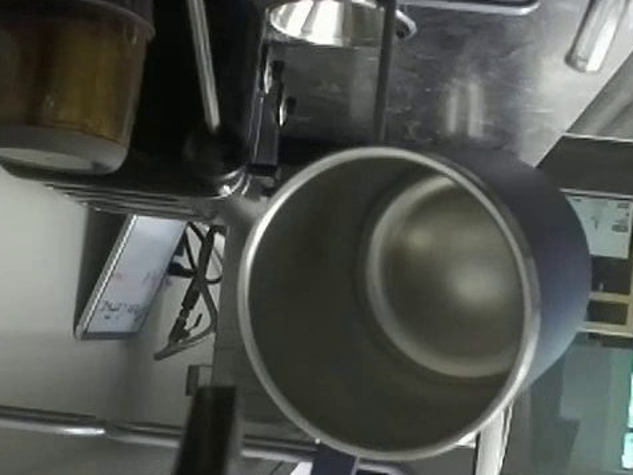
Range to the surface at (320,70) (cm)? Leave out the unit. 114.2
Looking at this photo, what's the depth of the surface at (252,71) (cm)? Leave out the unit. 93.1
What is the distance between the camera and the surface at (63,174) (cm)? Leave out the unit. 93.7
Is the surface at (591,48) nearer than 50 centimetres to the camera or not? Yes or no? Yes.
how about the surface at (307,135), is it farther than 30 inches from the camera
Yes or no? Yes.
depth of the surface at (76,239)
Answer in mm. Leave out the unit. 1240
